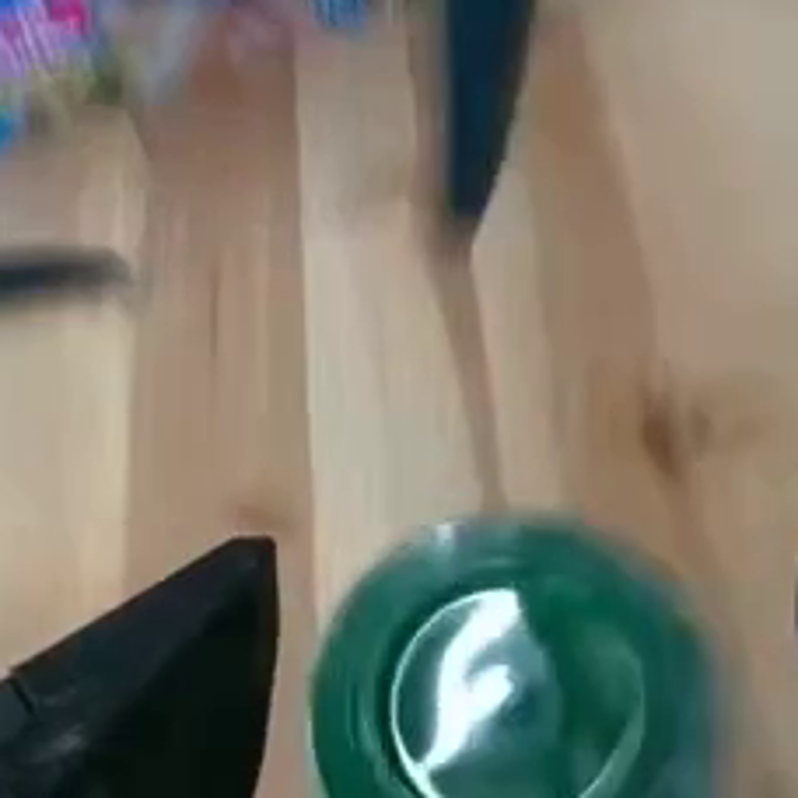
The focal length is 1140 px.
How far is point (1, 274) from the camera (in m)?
0.305
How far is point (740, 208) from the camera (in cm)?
29.2
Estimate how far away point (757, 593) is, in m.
0.234
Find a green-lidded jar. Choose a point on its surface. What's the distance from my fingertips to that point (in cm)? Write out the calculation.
Where the fingertips would meet: pixel (529, 578), depth ≈ 11.0 cm
Green-lidded jar: pixel (512, 708), depth ≈ 12.2 cm
Forward = object depth - fingertip depth = 12.2 - 11.0 = 1.2 cm
Right of the fingertips ≈ -0.1 cm
Down from the fingertips ≈ 1.6 cm
Straight-line distance = √(forward² + right² + down²) = √(1.2² + (-0.1)² + 1.6²) = 2.0 cm
